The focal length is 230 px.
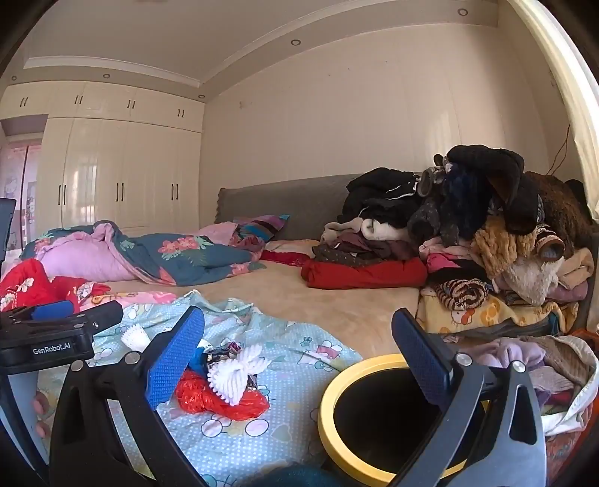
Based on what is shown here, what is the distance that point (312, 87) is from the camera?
1891mm

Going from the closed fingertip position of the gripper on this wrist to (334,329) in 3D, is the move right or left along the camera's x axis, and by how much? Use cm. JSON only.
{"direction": "right", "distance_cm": 9.2}

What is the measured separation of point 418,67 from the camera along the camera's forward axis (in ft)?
4.227

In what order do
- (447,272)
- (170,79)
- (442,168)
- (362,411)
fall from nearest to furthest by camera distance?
(362,411) < (447,272) < (442,168) < (170,79)

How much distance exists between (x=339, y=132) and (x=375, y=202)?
3.553ft

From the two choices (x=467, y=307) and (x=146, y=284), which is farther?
(x=146, y=284)

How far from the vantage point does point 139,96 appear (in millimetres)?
2016

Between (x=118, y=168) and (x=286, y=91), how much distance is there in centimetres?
218.9

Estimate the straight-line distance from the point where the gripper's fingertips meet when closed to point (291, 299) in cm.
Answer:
69.7

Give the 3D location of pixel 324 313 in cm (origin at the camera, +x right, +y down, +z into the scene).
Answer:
(7.8, 20.2, 66.6)

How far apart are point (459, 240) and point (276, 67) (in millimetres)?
2647

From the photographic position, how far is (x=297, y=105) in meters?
2.020

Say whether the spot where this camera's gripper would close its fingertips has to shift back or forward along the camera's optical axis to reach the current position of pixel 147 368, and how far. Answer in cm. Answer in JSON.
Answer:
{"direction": "back", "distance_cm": 6.7}

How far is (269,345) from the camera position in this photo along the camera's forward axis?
0.444 meters

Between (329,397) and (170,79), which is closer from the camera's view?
(329,397)

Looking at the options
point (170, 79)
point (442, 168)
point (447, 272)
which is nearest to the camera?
point (447, 272)

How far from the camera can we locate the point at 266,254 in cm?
160.8

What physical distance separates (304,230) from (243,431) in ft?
5.290

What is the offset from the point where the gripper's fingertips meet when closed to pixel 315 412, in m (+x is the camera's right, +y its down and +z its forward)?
(0.026, 0.215, 0.150)

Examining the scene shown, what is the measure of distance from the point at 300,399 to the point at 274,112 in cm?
255.3

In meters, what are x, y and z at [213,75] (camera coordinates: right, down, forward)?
(-1.098, -2.214, 2.217)

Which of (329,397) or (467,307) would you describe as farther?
(467,307)

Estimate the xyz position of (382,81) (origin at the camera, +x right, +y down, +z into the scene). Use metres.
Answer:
(0.729, -1.408, 1.502)

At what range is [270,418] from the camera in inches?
10.07

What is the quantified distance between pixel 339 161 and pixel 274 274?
1186 mm

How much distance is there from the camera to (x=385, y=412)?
10.23 inches

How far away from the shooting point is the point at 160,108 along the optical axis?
2339mm
